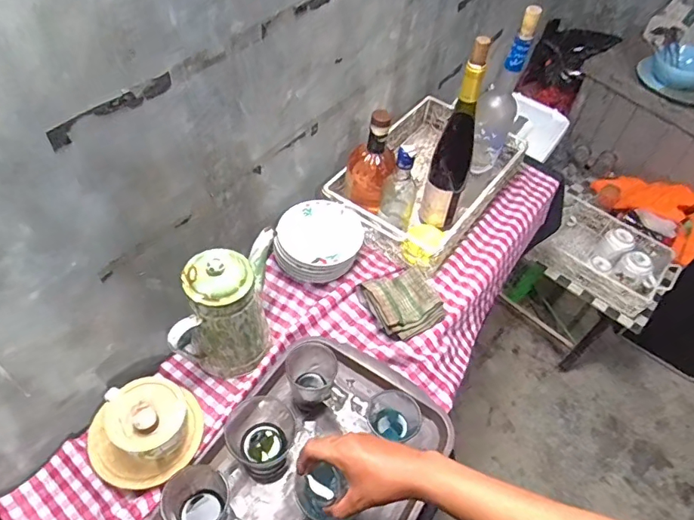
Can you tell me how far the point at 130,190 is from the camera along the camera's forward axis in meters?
0.571

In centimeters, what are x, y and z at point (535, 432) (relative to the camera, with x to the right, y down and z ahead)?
(62.4, 57.1, 153.9)

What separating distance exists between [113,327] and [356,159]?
49.6 cm

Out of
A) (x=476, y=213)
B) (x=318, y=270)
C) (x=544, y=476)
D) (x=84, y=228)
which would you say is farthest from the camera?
(x=544, y=476)

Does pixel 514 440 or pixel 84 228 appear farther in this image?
pixel 514 440

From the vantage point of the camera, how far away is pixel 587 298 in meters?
1.408

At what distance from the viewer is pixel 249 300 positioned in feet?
2.227

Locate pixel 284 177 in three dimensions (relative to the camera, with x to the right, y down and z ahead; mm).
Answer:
(-109, -140, 833)

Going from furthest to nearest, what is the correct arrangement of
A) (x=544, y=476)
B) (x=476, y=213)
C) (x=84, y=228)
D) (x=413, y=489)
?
(x=544, y=476)
(x=476, y=213)
(x=84, y=228)
(x=413, y=489)

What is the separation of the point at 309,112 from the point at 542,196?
0.563 meters

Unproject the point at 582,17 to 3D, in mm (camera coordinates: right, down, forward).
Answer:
(878, -897, 1861)

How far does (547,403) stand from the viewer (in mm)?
1620

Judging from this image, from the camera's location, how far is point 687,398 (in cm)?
167.5

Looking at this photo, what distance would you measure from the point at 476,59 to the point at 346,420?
0.577 m

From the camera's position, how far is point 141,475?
0.627m

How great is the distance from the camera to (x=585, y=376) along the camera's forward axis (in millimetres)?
1657

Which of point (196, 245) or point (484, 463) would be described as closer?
point (196, 245)

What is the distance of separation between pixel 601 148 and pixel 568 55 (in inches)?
13.43

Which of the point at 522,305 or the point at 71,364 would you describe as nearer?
the point at 71,364

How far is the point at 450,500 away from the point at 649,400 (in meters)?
1.565

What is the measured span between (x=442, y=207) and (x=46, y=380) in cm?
70.0

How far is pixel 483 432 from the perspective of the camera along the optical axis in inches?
59.95

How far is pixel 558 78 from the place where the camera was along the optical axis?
1.758 meters
